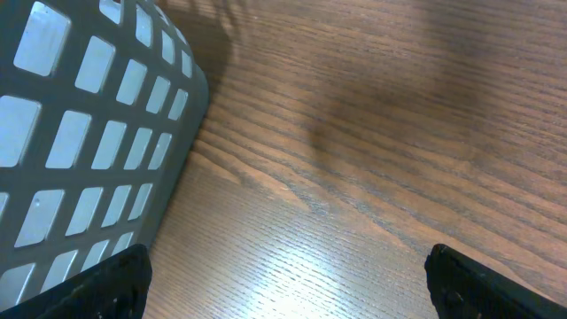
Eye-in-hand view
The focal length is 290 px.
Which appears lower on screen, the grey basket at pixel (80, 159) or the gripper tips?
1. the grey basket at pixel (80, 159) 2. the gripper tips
2.
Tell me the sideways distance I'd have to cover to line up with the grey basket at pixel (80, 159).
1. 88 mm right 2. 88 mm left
2.
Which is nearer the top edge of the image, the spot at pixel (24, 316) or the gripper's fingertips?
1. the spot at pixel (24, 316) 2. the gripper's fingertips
2.
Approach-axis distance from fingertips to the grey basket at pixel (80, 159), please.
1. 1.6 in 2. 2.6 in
1.
